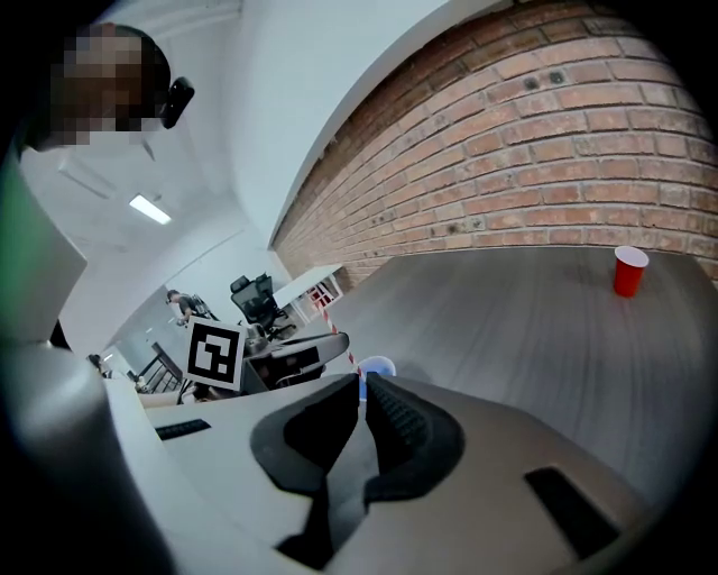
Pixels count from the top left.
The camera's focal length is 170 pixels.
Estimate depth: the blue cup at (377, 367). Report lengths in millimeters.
259 mm
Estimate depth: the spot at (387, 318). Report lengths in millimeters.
473 mm
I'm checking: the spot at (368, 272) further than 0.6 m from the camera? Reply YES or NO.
YES
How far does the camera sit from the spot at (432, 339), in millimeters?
336 mm
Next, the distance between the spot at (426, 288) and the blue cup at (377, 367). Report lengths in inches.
13.1 in
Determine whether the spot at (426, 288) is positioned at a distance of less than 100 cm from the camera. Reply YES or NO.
YES
